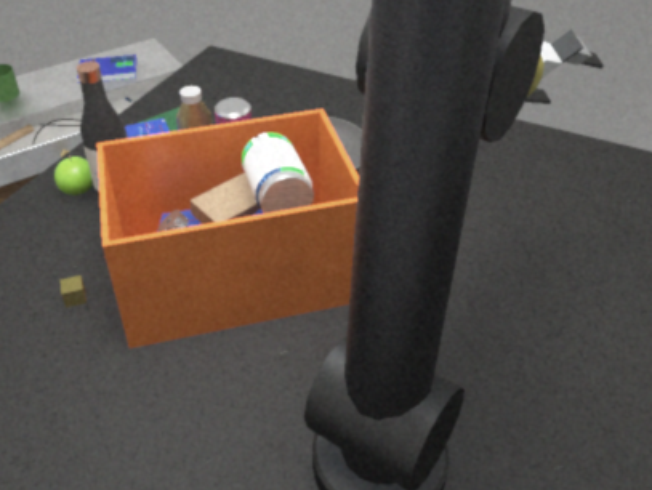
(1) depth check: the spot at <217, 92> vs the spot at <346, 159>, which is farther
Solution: The spot at <217, 92>
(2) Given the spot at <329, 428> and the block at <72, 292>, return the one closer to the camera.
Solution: The spot at <329, 428>
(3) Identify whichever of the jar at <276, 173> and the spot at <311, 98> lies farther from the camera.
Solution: The spot at <311, 98>
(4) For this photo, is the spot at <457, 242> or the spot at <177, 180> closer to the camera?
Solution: The spot at <457, 242>
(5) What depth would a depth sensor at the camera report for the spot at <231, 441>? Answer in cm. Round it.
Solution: 78 centimeters
